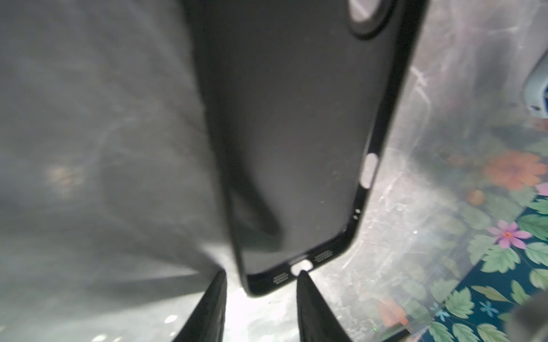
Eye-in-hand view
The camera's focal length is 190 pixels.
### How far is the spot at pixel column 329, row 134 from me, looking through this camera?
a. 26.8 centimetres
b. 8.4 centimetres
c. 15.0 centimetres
b

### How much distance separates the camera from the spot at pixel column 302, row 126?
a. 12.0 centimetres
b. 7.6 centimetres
b

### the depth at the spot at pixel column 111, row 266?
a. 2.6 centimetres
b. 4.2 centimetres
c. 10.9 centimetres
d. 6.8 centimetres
d

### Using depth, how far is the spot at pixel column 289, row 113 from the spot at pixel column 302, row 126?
0.8 centimetres

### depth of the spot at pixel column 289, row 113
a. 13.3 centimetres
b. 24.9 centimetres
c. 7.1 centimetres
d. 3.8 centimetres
c

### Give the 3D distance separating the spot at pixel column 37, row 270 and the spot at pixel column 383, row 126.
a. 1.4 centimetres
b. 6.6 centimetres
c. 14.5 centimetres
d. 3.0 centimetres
c

